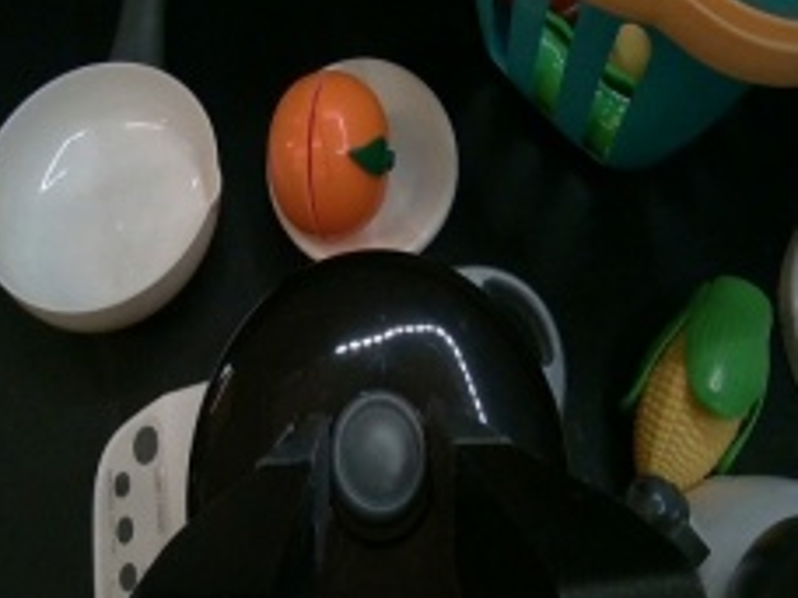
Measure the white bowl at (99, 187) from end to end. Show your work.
True size ≈ 12.0 cm
Endpoints: (16, 109), (187, 279)
Apparent size = √((187 - 16)² + (279 - 109)²) = 241 px
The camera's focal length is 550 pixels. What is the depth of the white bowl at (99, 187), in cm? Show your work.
Distance from the camera = focal length · true size / apparent size = 550 · 12.0 / 241 = 27.4 cm
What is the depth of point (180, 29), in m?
0.34
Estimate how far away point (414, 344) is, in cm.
16.8
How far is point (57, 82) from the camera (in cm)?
29.0
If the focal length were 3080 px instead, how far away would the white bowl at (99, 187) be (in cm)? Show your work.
Distance from the camera = focal length · true size / apparent size = 3080 · 12.0 / 241 = 153.4 cm
